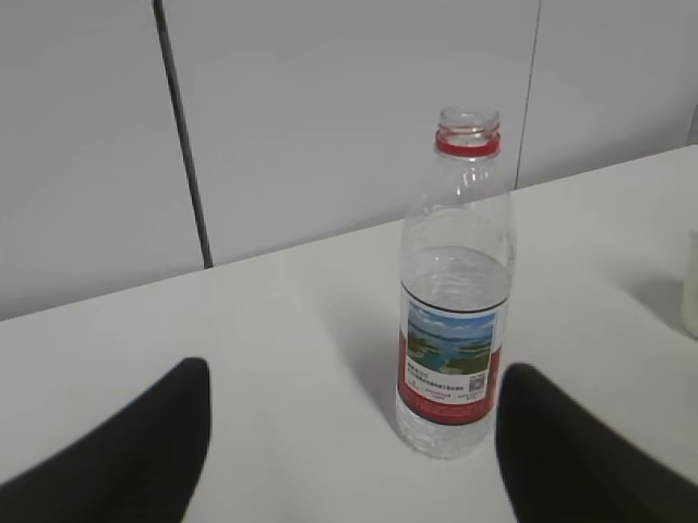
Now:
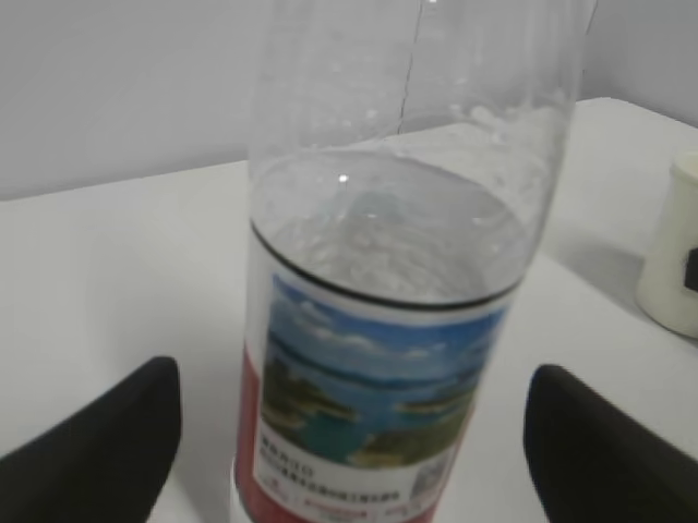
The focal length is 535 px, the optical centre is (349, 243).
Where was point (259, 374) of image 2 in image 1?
[405, 337]
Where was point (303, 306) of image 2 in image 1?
[419, 311]
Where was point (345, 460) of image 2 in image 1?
[439, 370]
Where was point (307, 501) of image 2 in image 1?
[426, 389]
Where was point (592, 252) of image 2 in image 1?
[658, 280]
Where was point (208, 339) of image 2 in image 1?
[381, 332]
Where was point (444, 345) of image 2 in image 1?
[470, 325]
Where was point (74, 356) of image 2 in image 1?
[315, 338]
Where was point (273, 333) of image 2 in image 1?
[409, 321]
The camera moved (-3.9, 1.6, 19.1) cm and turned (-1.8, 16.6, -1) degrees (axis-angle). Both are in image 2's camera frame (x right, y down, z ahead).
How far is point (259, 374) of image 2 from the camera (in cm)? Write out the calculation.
Same point in image 1: (405, 337)
Lens distortion: small
With the camera's turn undone = (405, 337) rotated by (1.8, -16.6, 1) degrees = (247, 320)
Disparity in y = 320 - 374 = -54 px
Pixels from centre = 320 - 243 = 77 px
Depth = (focal length * move down - pixels from centre * move ahead) / disparity = (535 * 1.6 - 77 * 19.1) / (-54) = (856 - 1470.7) / (-54) = -614.7 / (-54) = 11.4 cm
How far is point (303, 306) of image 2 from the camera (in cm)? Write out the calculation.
Same point in image 1: (419, 311)
Lens distortion: small
With the camera's turn undone = (419, 311) rotated by (1.8, -16.6, 1) degrees = (262, 294)
Disparity in x = 262 - 303 = -41 px
Pixels from centre = 262 - 349 = -87 px
Depth = (focal length * move right - pixels from centre * move ahead) / disparity = (535 * (-3.9) - (-87) * 19.1) / (-41) = (-2086.5 - (-1661.7)) / (-41) = -424.8 / (-41) = 10.4 cm
